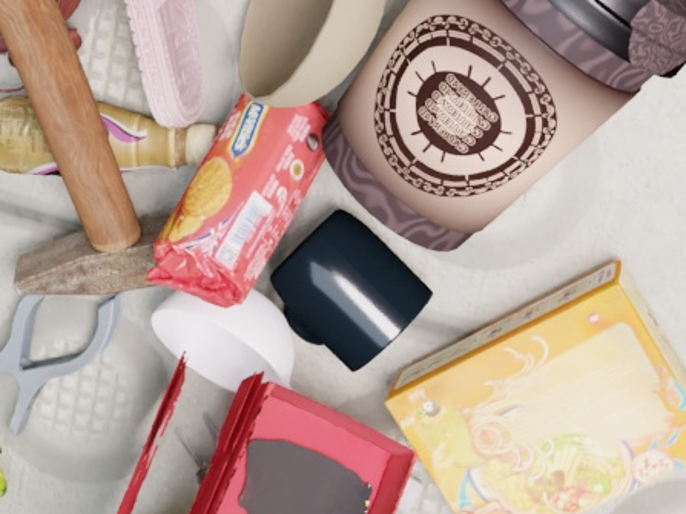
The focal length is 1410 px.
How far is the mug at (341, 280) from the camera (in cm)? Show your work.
Endpoints: (297, 244), (393, 341)
Real span ≈ 10.2 cm
Span in pixels = √((393 - 297)² + (341 - 244)²) = 136 px
Depth = focal length × real span / span in pixels = 1410 × 10.2 / 136 = 105.7 cm
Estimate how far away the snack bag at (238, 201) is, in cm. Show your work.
Endpoints: (314, 102), (202, 299)
Real span ≈ 16.3 cm
Span in pixels = √((314 - 202)² + (299 - 102)²) = 227 px
Depth = focal length × real span / span in pixels = 1410 × 16.3 / 227 = 101.2 cm
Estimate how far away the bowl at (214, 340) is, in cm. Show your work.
Endpoints: (154, 334), (294, 334)
Real span ≈ 10.7 cm
Span in pixels = 294 - 154 = 140 px
Depth = focal length × real span / span in pixels = 1410 × 10.7 / 140 = 107.8 cm
